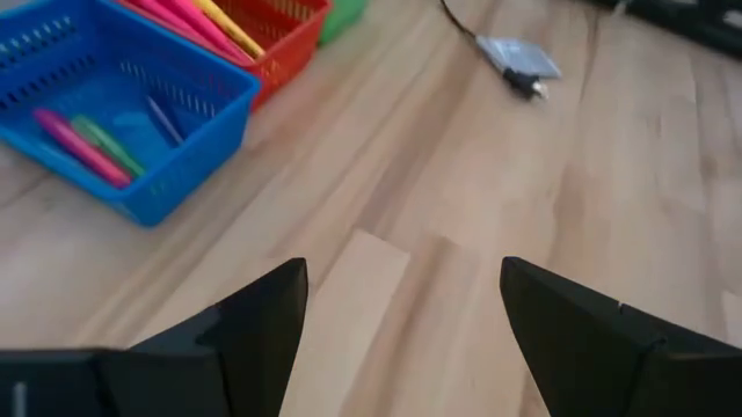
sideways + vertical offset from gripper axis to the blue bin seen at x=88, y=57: Translate 8.6 in to the left and 2.7 in up.
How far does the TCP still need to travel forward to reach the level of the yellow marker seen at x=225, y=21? Something like 9.4 in.
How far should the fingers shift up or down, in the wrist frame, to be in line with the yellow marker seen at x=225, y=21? I'd say 3.8 in up.
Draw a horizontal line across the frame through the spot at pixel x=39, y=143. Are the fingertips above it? No.
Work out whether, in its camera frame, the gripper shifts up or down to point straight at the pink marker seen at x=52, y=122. Should be up.
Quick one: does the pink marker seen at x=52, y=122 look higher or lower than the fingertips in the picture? The pink marker seen at x=52, y=122 is higher in the picture.
